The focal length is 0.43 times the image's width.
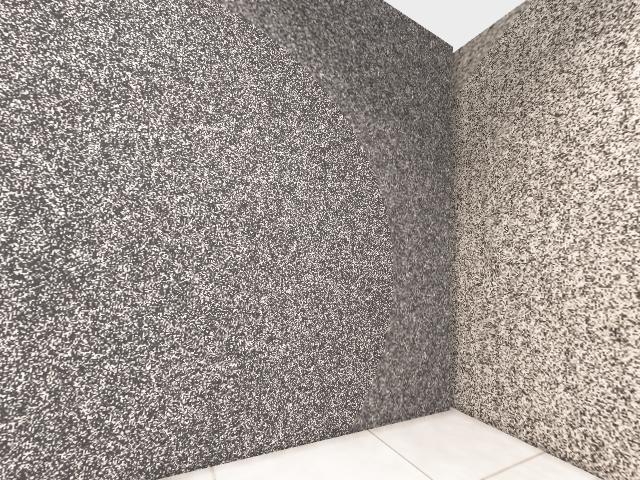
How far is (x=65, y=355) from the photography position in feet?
2.448

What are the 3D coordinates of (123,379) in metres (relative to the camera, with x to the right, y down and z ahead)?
(-0.540, 0.383, 0.800)

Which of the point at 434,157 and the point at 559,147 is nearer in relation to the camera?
the point at 559,147

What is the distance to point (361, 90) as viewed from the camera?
4.277 ft

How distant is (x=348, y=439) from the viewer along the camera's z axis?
109.2cm

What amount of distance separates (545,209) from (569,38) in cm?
70.7

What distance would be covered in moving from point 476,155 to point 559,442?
4.108 ft

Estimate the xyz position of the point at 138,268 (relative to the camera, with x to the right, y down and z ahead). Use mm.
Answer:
(-522, 82, 838)

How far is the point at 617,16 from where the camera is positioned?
1.068 meters

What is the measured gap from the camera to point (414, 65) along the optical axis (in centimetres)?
149.1

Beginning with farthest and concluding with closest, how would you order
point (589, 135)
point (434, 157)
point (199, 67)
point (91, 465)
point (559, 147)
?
point (434, 157), point (559, 147), point (589, 135), point (199, 67), point (91, 465)

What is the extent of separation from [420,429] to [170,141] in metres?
1.432

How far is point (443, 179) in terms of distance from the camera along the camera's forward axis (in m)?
1.529

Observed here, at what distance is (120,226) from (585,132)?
5.391ft

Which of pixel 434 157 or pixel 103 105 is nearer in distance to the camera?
pixel 103 105

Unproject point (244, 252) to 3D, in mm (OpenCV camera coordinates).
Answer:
(-257, 42, 990)

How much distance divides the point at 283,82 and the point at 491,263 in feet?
3.954

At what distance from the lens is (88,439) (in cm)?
75.5

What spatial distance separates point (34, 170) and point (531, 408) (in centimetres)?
182.6

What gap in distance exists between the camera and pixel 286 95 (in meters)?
1.118

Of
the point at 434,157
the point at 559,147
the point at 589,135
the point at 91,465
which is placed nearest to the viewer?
the point at 91,465

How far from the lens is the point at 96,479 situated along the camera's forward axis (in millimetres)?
756
